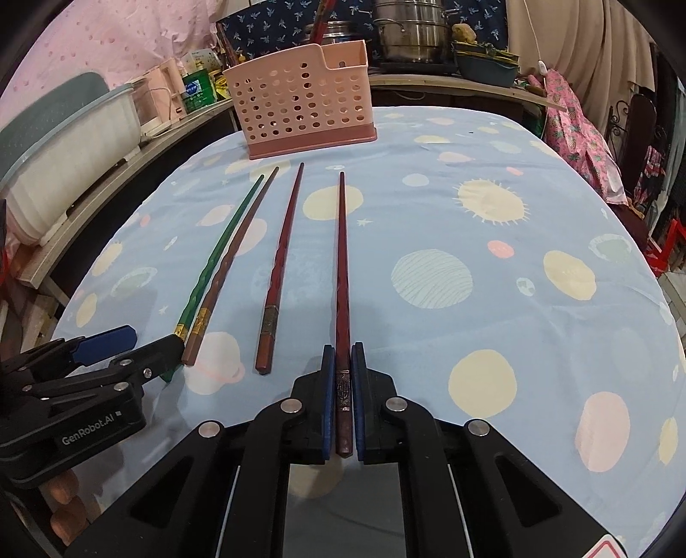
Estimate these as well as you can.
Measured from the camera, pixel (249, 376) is 13 cm away.
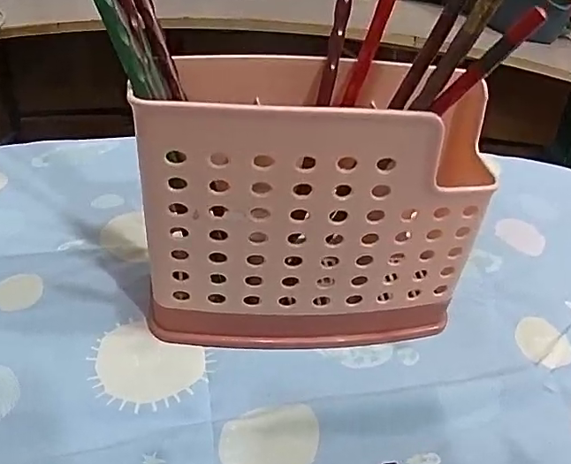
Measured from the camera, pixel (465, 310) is 35 cm away.
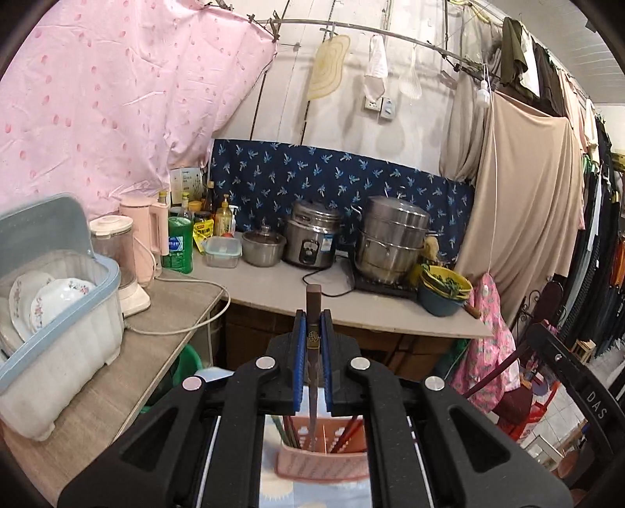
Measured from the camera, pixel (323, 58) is 88 cm away.
